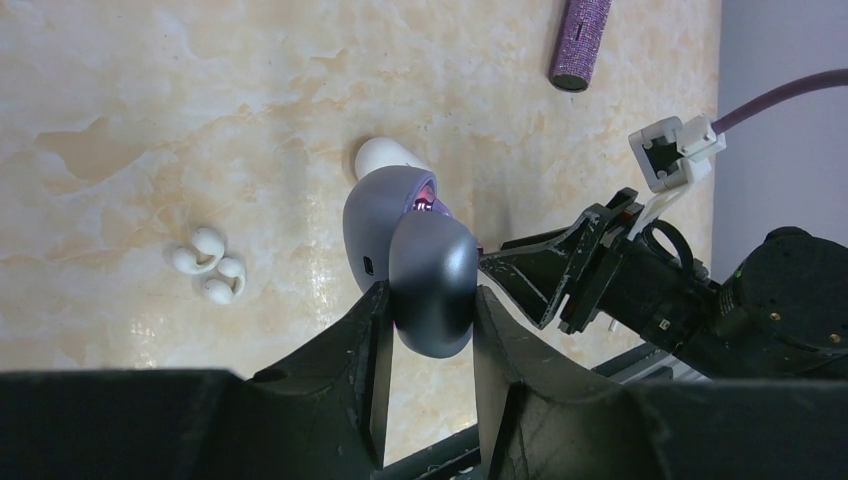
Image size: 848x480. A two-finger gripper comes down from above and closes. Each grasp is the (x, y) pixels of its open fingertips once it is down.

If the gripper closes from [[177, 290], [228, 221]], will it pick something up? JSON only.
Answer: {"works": true}

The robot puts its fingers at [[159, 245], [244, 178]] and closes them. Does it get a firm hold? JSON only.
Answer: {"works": false, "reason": "slips"}

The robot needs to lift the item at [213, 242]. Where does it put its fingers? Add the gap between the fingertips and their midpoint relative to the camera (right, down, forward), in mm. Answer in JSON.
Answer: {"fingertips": [[178, 298], [247, 238]], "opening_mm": 50, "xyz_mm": [-128, 16, 253]}

